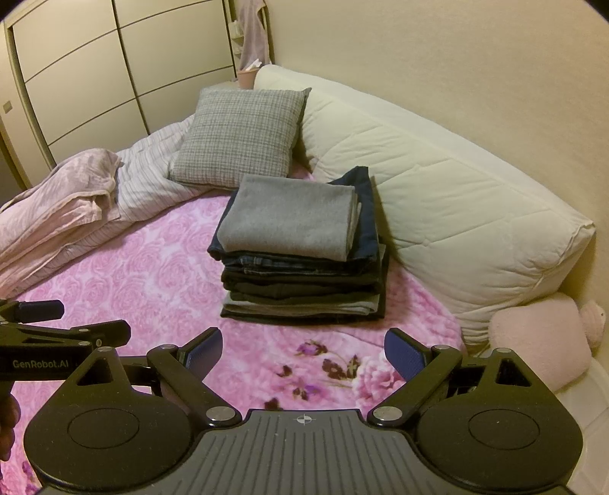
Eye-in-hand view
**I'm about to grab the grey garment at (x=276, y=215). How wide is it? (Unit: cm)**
I'd estimate 22.4cm.

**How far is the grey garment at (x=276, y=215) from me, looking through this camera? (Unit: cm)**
It's 47.5cm away.

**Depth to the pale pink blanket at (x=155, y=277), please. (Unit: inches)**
Roughly 27.1in from the viewpoint.

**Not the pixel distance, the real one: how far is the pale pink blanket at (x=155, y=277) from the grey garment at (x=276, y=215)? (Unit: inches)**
16.7in

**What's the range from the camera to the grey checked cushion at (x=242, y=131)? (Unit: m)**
Somewhere near 0.799m.

